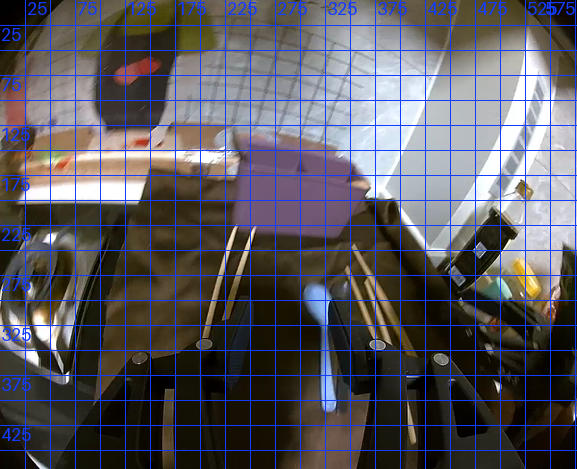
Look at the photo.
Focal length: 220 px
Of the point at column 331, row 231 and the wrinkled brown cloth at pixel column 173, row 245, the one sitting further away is the point at column 331, row 231.
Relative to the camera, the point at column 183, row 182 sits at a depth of 33.6 cm.
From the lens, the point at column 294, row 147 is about 32.1 cm away.
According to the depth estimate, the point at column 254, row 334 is 21.2 cm from the camera.
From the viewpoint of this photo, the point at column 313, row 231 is 34.3 cm away.
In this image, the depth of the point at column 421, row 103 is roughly 33.2 cm.
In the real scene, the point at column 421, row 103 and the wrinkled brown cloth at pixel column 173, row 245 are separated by 51.6 cm, point to point.
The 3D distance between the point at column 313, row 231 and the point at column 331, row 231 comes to 3.2 cm.
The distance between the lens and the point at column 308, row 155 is 32.6 cm.
